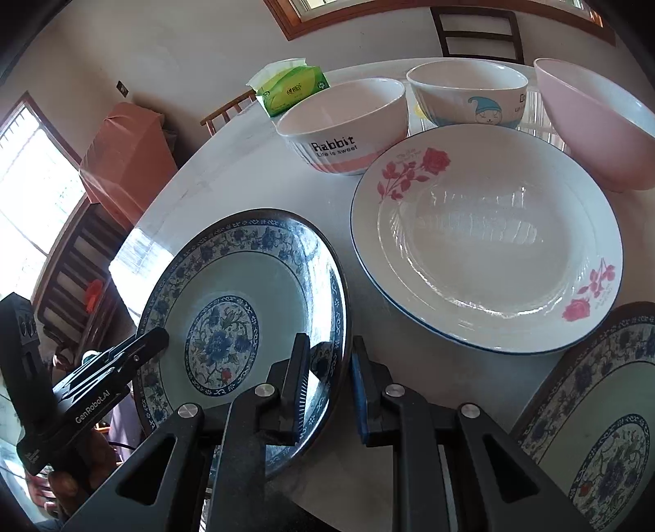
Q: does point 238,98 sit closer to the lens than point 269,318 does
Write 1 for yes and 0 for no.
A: 0
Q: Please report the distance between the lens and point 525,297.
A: Around 9.2 cm.
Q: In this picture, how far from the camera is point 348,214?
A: 16.6 cm from the camera.
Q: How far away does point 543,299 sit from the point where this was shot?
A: I'd say 8.7 cm.
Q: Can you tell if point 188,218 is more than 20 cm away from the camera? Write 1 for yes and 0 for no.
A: 1
